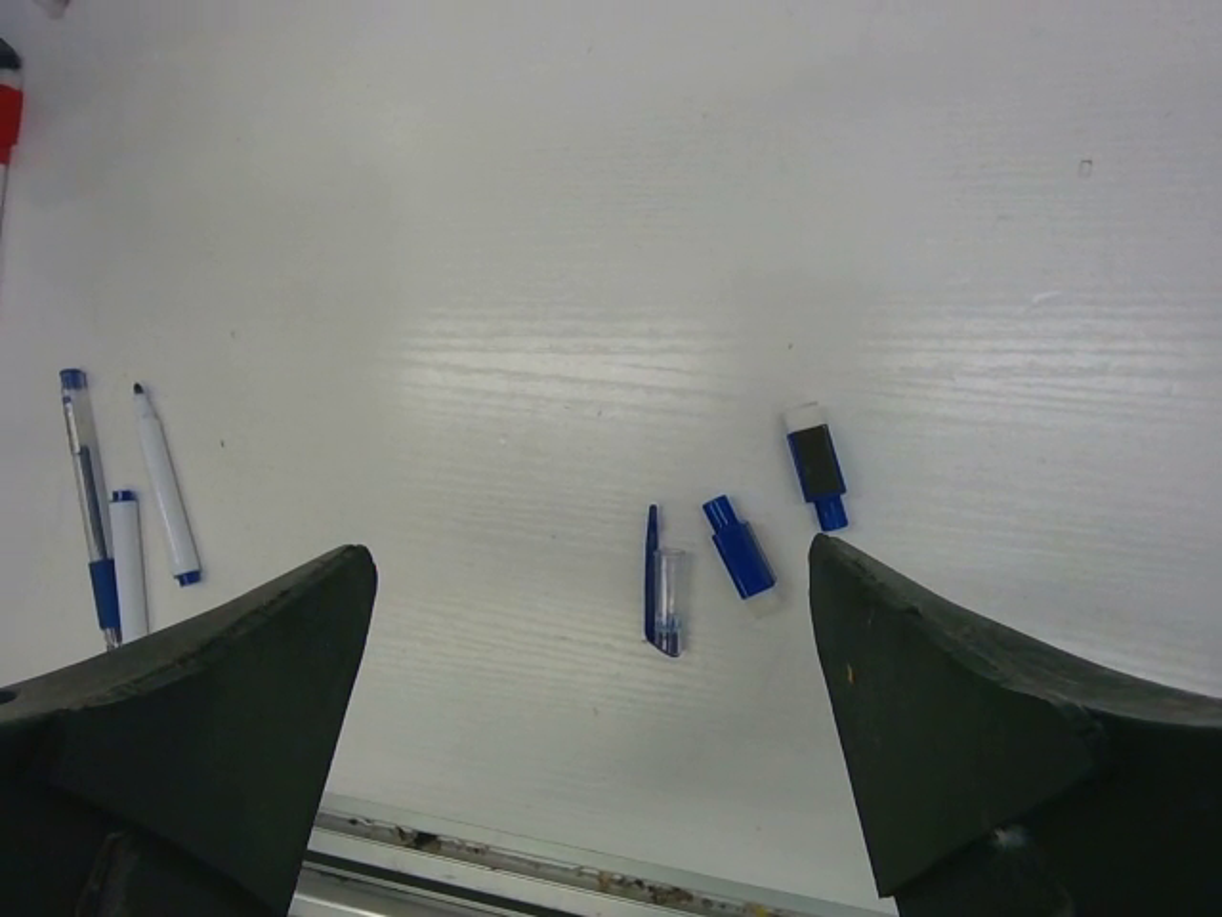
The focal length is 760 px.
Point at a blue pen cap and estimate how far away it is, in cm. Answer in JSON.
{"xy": [736, 543], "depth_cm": 24.0}
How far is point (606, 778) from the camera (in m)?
0.264
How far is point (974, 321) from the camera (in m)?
0.232
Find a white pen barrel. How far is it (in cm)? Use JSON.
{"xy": [184, 562], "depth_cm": 30.8}
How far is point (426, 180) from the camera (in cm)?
28.3
